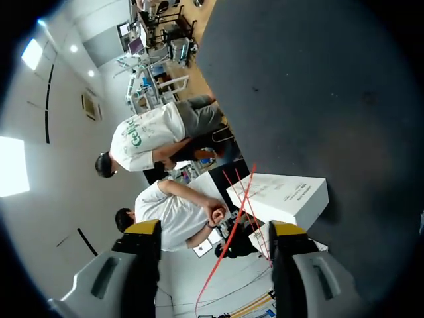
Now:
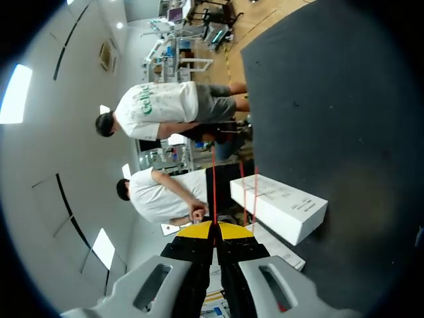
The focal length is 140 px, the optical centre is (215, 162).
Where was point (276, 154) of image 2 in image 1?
[259, 146]
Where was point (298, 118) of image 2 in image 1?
[263, 103]
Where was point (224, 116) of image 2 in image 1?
[211, 125]
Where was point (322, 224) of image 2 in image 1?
[329, 204]
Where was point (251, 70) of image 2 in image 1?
[208, 75]
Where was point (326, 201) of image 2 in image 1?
[323, 179]
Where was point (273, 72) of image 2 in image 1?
[225, 67]
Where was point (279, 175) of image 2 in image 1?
[270, 167]
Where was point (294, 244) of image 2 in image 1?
hidden
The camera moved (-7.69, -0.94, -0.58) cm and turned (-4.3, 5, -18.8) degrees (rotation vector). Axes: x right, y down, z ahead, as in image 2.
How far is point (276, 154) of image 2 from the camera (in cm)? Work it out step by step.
In image 1: (259, 146)
Lens distortion: too large to triangulate
Depth ≈ 37.4 cm
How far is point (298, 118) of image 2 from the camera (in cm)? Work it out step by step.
In image 1: (263, 103)
Lens distortion: too large to triangulate
Depth ≈ 27.7 cm
